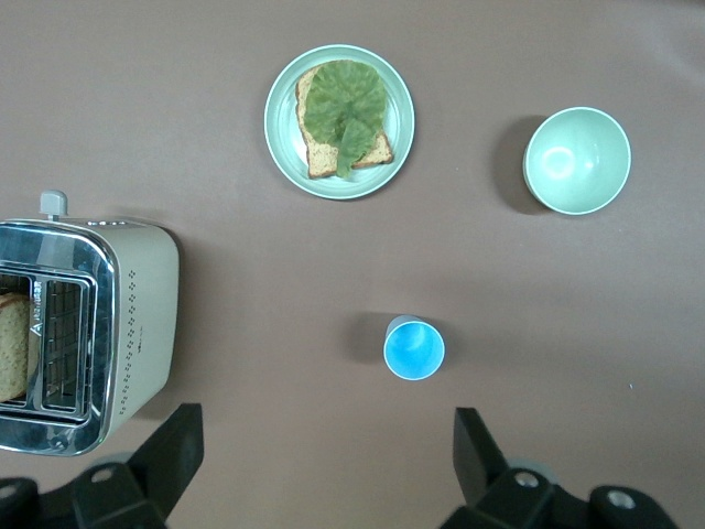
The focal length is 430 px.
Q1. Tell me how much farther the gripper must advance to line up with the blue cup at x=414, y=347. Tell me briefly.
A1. 42.5 centimetres.

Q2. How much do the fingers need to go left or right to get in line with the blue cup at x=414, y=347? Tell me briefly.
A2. Approximately 9.1 centimetres to the right.

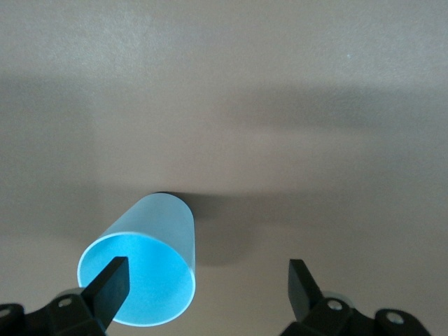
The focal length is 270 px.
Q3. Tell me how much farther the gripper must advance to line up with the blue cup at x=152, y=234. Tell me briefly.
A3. 0.8 centimetres.

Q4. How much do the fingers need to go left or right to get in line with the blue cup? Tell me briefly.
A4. Approximately 3.6 centimetres to the left.

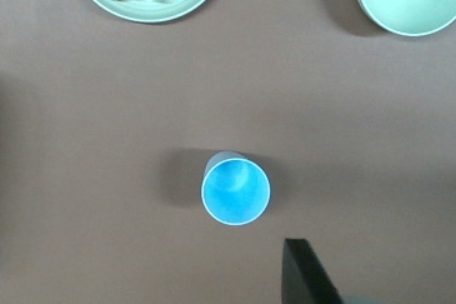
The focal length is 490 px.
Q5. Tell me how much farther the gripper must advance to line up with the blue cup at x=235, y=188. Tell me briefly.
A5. 42.6 centimetres.

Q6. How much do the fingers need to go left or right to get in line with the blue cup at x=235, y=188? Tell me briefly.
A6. Approximately 8.9 centimetres to the right.

